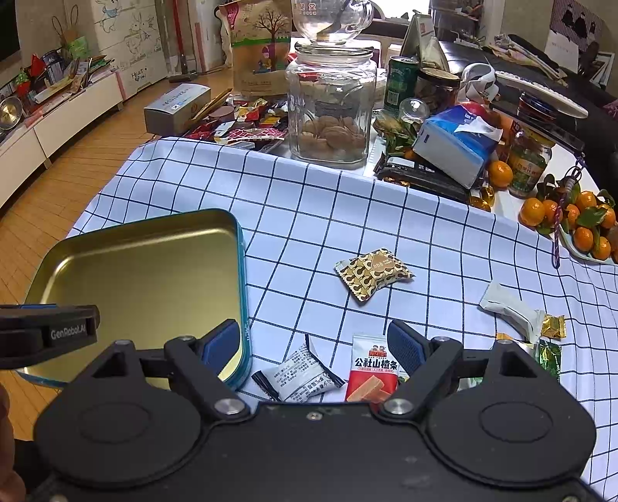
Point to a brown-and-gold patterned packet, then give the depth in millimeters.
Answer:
(373, 272), 277 millimeters

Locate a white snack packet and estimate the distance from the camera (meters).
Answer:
[297, 375], 0.212 meters

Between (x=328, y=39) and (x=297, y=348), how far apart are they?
0.375 meters

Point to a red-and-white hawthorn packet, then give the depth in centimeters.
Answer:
(373, 367), 22.7 centimeters

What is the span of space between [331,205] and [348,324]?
14.6cm

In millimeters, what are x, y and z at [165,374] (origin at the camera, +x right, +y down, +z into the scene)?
(-49, 39, 78)

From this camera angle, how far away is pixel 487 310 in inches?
10.59

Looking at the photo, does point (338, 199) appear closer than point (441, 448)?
No

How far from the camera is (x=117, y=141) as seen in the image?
3.859 feet

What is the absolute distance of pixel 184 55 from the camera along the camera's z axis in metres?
1.715

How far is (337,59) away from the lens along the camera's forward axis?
30.4 centimetres

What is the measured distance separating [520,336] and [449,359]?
0.848ft

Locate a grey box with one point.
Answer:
[178, 106]

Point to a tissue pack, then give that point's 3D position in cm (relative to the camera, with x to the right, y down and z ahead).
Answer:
(456,149), at (18.8, -14.2, 33.7)

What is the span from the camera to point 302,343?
254 millimetres

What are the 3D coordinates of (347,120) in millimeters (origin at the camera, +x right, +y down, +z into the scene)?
(43, -184, 364)

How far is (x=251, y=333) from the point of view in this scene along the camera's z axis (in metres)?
0.259

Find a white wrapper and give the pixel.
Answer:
(510, 309)

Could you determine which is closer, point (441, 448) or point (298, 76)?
point (441, 448)

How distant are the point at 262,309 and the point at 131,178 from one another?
29.0 cm

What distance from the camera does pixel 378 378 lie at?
219 millimetres

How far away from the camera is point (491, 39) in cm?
113.7

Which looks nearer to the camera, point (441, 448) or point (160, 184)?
point (441, 448)
